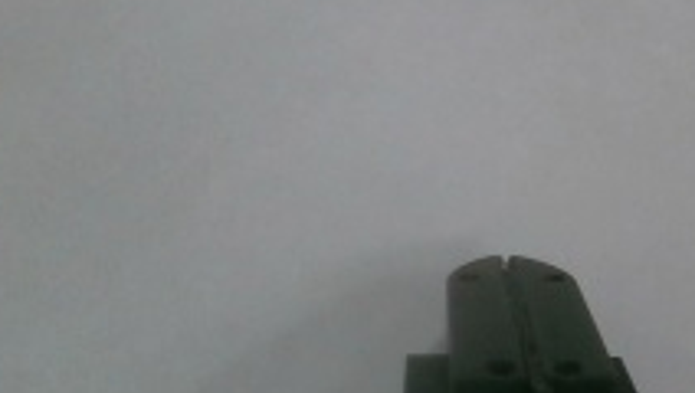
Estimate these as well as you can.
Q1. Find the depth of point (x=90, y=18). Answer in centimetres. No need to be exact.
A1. 13 cm

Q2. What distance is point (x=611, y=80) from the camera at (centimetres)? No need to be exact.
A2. 14 cm

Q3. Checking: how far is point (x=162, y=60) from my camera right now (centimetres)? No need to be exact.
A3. 13 cm

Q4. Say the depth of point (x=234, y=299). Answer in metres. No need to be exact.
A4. 0.11 m

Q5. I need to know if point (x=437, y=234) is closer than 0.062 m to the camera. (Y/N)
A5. N

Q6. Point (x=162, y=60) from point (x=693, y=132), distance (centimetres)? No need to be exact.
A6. 10 cm

